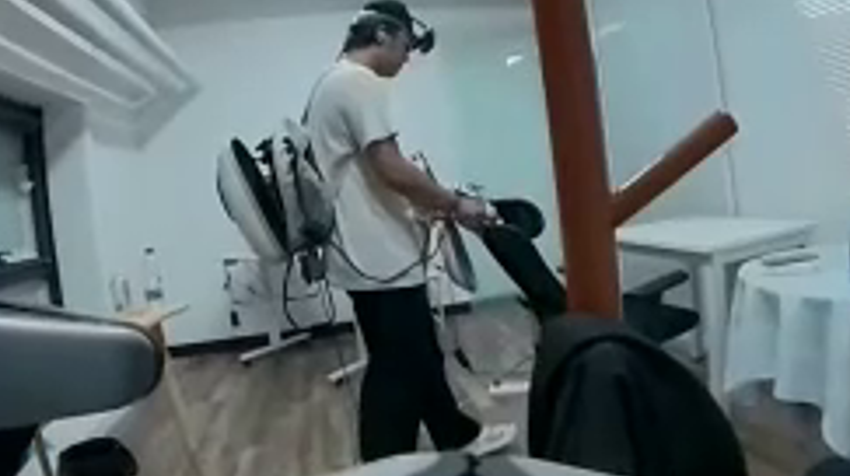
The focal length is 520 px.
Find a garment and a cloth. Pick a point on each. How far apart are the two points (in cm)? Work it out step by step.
Garment: pixel (351, 110), depth: about 156.3 cm
Cloth: pixel (848, 348), depth: about 101.6 cm
Offset in the image plane: about 135.2 cm
Depth offset = 156.3 - 101.6 = 54.7 cm
Total distance = sqrt(offset in the image plane^2 + depth offset^2) = sqrt(135.2^2 + 54.7^2) = 145.8 cm
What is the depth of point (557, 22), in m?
0.303
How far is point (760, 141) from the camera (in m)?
2.234
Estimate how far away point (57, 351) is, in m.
0.129
